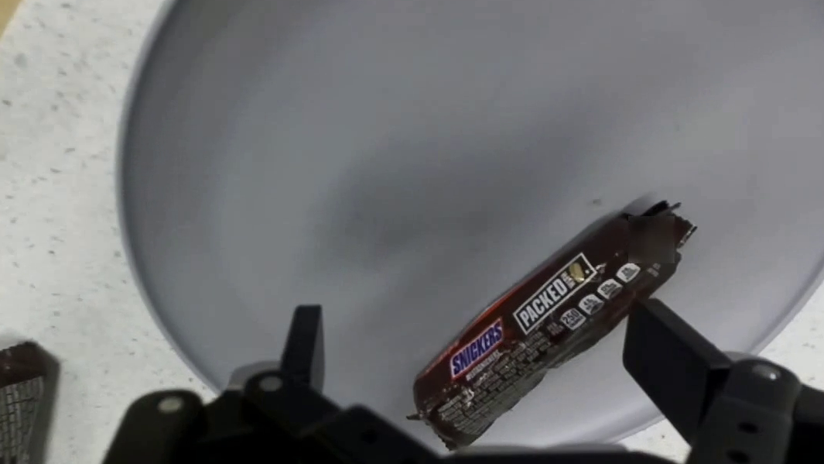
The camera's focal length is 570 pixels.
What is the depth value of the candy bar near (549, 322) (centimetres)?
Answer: Depth: 22 cm.
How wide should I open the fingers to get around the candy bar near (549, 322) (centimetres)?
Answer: Looks like 4 cm.
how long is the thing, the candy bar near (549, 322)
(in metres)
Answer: 0.13 m.
